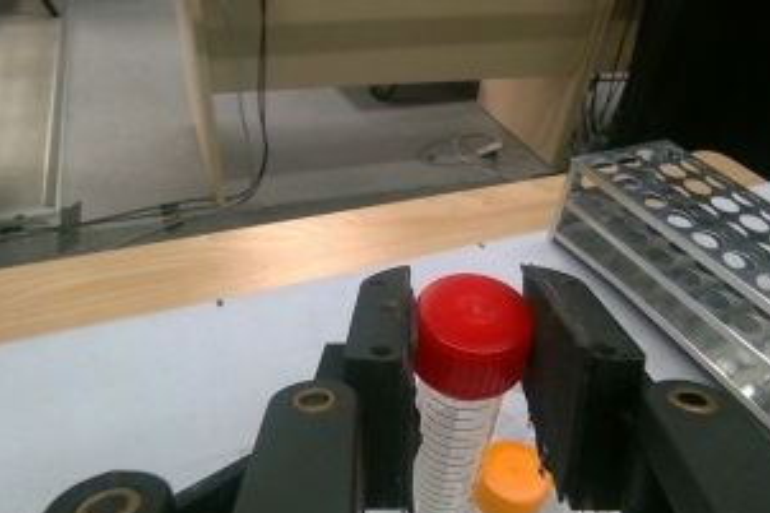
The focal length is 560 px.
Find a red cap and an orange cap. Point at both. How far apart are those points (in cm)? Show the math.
Red cap: pixel (475, 325), depth ≈ 9.8 cm
Orange cap: pixel (513, 488), depth ≈ 14.7 cm
Difference across the image ≈ 4.8 cm
Depth difference = 14.7 - 9.8 = 4.9 cm
Total distance = sqrt(difference across the image^2 + depth difference^2) = sqrt(4.8^2 + 4.9^2) = 6.9 cm
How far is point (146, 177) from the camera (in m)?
1.735
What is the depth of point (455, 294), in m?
0.103
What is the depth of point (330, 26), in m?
1.411
